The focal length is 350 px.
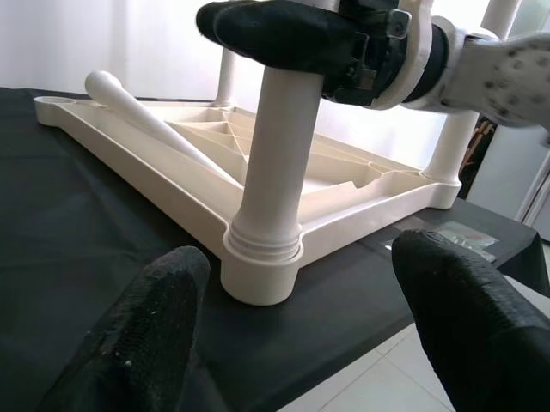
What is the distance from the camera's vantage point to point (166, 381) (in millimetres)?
67

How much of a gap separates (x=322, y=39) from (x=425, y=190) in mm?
323

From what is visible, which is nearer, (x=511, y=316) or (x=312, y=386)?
(x=511, y=316)

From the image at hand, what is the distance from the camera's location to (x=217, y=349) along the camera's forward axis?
0.20 metres

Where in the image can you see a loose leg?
[155,116]

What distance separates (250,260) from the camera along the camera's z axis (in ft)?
0.73

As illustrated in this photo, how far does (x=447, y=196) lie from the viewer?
458 millimetres

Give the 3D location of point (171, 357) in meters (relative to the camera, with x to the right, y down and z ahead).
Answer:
(-0.022, 0.031, 0.071)

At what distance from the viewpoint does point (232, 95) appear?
0.68 m

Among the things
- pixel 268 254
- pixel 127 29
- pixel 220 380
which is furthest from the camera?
pixel 127 29

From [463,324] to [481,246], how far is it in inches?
14.98

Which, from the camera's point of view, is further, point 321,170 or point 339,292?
point 321,170

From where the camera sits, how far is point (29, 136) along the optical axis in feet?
1.48

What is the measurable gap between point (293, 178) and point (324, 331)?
4.02 inches

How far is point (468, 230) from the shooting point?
0.43 m

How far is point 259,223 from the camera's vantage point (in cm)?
21.9

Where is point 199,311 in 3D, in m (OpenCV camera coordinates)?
(-0.021, 0.029, 0.095)

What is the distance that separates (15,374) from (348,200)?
0.32 metres
